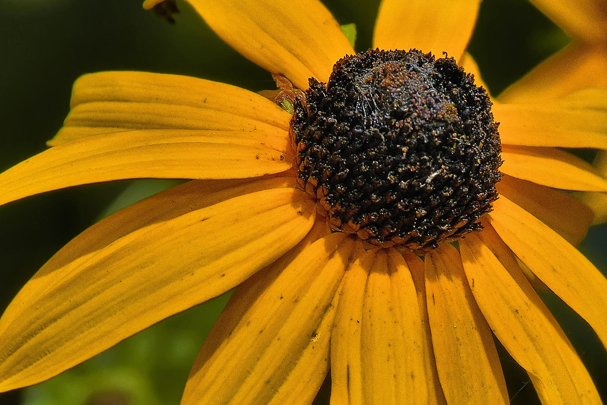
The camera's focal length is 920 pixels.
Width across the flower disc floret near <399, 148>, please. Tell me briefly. roughly 1.7cm
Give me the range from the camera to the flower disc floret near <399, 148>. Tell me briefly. 6.9cm from the camera.
